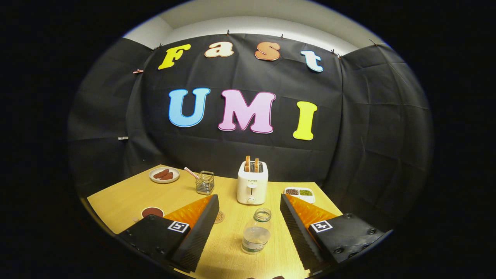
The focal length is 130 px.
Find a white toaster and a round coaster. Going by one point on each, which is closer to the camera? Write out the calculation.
White toaster: pixel (252, 180), depth ≈ 46.1 cm
Round coaster: pixel (219, 219), depth ≈ 36.8 cm
Comparison: 36.8 < 46.1
Closer: round coaster
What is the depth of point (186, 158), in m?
0.819
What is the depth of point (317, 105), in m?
0.798
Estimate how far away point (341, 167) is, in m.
0.810
